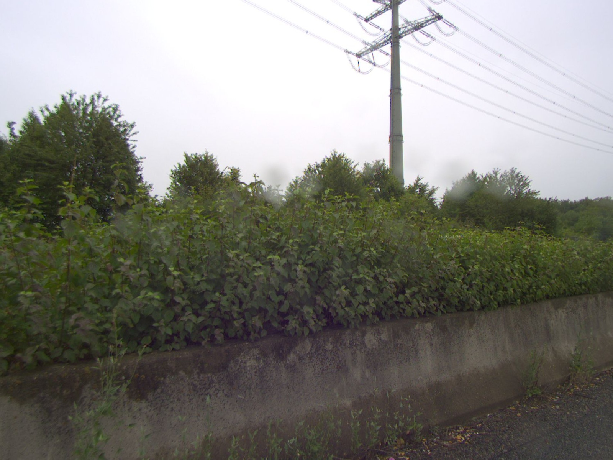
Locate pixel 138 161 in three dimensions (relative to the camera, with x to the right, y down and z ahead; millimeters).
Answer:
(-12946, -5096, 28552)

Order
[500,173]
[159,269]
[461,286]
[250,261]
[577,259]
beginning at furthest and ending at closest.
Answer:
1. [500,173]
2. [577,259]
3. [461,286]
4. [250,261]
5. [159,269]

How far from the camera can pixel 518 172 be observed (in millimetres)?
41830

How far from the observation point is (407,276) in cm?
329

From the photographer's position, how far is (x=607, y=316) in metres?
5.09

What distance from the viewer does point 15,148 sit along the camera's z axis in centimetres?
2398

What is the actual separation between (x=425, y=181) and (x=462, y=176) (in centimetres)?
667

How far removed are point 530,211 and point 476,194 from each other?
6908 mm

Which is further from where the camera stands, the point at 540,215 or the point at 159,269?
the point at 540,215

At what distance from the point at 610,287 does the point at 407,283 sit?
12.2 ft

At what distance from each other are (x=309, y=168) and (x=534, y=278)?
3518 centimetres

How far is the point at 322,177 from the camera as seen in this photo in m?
30.5

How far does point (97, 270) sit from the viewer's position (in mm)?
2250

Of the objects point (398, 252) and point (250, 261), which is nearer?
point (250, 261)

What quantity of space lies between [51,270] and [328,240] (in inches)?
72.6

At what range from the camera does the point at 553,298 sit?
441 cm

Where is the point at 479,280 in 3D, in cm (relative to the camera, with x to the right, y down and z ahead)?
(169, 47, 378)

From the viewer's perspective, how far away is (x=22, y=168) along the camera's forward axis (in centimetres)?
2426

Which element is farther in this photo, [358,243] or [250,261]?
[358,243]

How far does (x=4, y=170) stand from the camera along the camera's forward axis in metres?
22.2

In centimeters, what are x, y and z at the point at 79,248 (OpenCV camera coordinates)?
(-134, 11, 216)

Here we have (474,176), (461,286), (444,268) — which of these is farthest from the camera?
(474,176)

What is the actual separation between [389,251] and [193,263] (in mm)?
1760
